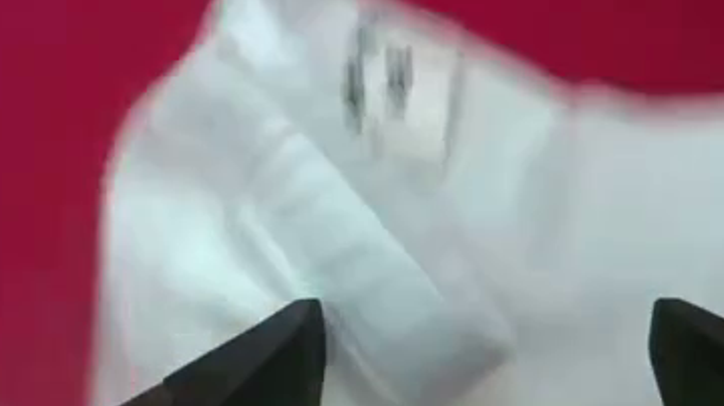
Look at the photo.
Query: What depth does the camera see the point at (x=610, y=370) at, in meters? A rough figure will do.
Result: 0.15 meters.
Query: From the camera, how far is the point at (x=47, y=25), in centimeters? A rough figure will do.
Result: The depth is 19 centimeters.
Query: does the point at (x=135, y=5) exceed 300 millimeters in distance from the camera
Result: no
